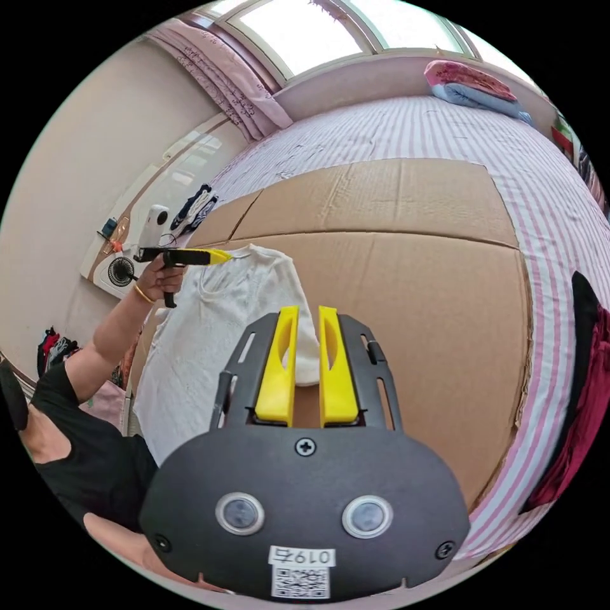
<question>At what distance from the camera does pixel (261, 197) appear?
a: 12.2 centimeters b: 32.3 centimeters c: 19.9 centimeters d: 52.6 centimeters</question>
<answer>d</answer>
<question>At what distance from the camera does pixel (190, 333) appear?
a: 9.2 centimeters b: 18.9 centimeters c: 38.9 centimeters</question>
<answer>c</answer>
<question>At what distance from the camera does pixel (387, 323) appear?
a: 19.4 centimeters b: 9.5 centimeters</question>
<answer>a</answer>
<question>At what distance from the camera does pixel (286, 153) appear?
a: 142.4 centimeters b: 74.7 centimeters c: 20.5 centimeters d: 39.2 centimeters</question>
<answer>b</answer>
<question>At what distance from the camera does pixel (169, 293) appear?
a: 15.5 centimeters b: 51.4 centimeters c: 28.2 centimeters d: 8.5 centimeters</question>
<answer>c</answer>
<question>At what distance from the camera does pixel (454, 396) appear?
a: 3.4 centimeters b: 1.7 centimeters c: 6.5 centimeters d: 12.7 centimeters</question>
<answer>d</answer>
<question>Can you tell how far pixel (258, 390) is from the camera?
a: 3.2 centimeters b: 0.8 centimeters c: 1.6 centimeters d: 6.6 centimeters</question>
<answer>d</answer>
